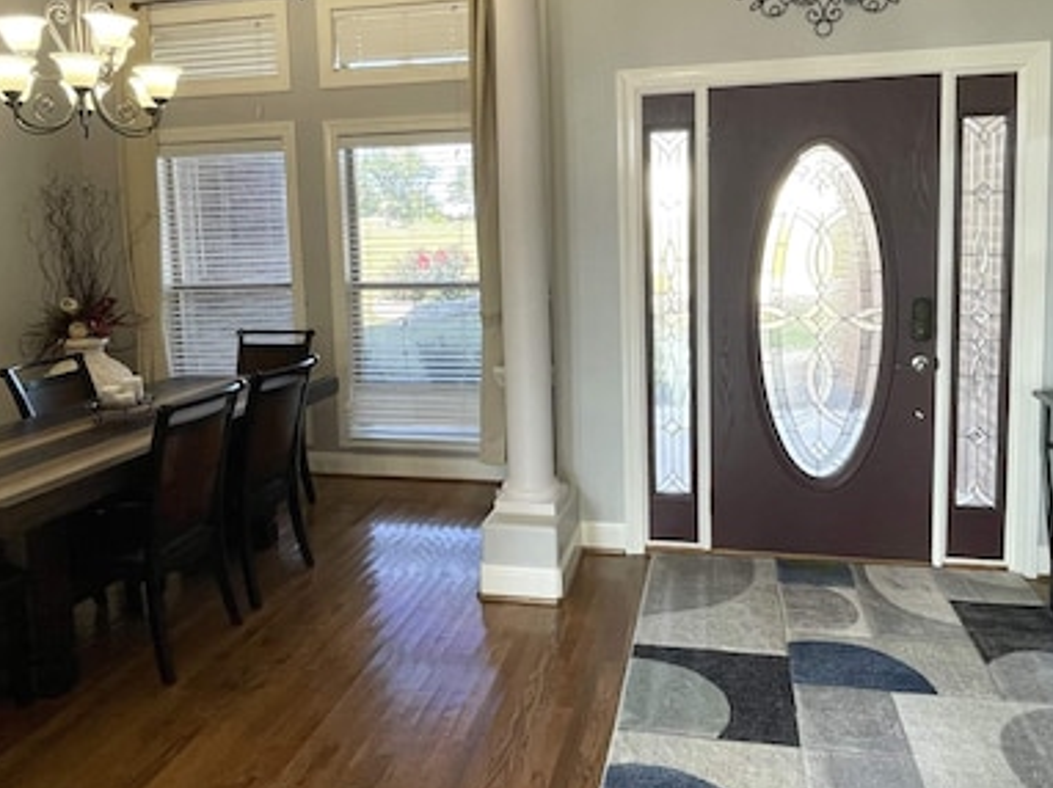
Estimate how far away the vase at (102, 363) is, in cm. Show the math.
Opposite edges: (78, 338), (128, 397)
Actual size ≈ 33.6 cm
Size in pixels = sqrt((128 - 78)^2 + (397 - 338)^2) = 77 px
Focal length ≈ 780 px
Depth = focal length * actual size / size in pixels = 780 * 33.6 / 77 = 340.4 cm
